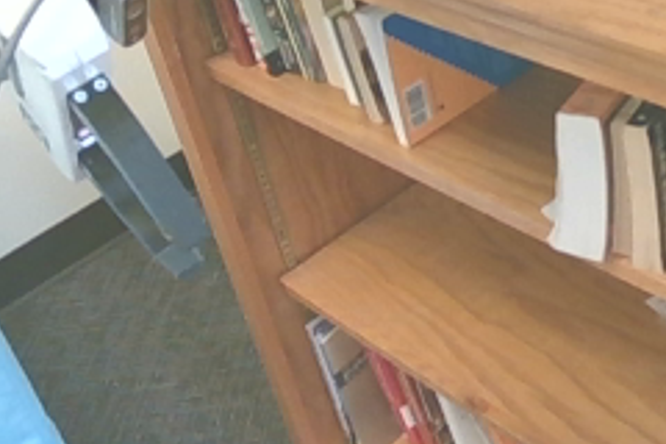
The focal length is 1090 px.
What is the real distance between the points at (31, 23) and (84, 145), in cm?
15.2
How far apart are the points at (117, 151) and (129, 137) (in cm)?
0.9
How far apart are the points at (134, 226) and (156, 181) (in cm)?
9.3
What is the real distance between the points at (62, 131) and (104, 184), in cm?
4.7
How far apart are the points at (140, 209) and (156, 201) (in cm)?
9.4
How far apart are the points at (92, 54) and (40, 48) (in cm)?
3.3
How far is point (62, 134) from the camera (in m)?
0.632
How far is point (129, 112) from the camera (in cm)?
58.0
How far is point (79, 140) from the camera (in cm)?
66.9
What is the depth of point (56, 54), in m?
0.545
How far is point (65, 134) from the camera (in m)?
0.633
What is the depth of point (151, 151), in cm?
57.9
